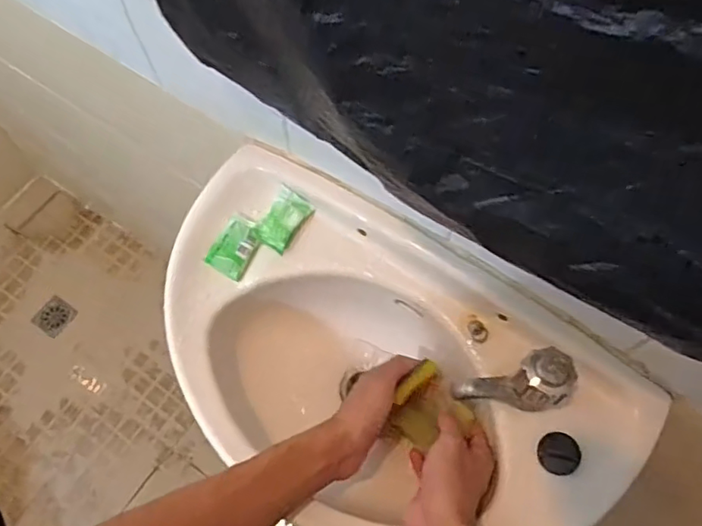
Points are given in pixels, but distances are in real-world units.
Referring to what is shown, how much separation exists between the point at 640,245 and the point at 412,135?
0.14m

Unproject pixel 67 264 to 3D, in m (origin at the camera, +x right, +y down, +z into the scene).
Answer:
(-0.849, 0.003, 1.734)

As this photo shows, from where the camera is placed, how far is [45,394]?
1.58 m

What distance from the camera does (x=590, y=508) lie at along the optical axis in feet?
1.75

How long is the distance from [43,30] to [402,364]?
1576mm

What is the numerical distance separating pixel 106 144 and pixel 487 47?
6.141 ft

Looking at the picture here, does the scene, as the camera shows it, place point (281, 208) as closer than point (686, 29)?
No

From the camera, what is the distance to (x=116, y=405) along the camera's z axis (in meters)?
1.55

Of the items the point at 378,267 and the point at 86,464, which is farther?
the point at 86,464

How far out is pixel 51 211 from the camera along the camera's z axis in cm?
177.7

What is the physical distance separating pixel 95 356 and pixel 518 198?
155.0cm

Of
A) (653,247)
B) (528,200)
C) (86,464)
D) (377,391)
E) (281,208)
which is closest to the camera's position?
(653,247)

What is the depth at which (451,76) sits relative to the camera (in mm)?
315

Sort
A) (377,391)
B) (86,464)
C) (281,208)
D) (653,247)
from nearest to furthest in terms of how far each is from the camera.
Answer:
(653,247) → (377,391) → (281,208) → (86,464)

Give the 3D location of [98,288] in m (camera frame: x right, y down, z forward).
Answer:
(-0.742, 0.075, 1.698)

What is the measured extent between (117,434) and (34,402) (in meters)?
0.27

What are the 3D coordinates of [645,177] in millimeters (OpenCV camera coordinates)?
(146, -42, 288)

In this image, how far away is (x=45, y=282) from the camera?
5.611 ft

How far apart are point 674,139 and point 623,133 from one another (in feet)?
0.07

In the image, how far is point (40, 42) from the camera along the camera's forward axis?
5.374ft

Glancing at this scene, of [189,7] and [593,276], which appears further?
[189,7]

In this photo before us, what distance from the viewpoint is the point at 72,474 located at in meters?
1.48

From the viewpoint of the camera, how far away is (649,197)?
0.954 feet
